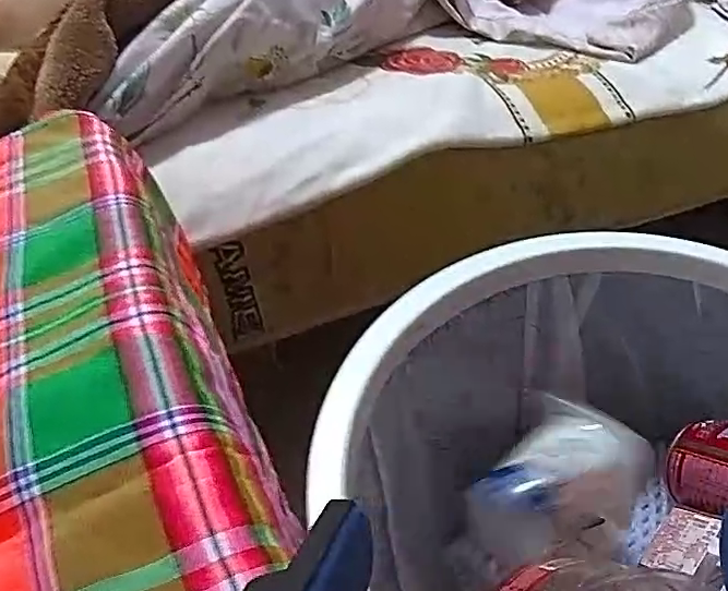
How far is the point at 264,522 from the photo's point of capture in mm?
207

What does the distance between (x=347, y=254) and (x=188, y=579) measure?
0.44m

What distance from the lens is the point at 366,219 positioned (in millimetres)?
595

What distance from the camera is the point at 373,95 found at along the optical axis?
0.65 m

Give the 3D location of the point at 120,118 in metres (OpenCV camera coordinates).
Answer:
(-0.223, -0.154, 0.557)

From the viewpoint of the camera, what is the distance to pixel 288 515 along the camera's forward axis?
23.7 cm

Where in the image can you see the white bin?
(384,377)

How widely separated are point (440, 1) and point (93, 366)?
0.66 metres

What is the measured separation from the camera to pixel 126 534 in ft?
0.65

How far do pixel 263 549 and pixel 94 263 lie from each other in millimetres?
171

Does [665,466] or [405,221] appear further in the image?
[405,221]

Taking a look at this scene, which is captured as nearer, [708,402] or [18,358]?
[18,358]

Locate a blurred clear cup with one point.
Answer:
(559, 470)

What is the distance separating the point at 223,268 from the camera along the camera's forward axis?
56.9 cm

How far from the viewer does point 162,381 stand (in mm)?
246

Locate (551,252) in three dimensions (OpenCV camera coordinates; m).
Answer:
(0.078, -0.018, 0.273)

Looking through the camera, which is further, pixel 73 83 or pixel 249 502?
pixel 73 83

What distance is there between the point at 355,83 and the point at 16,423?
523 millimetres

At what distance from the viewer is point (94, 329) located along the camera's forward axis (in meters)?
0.27
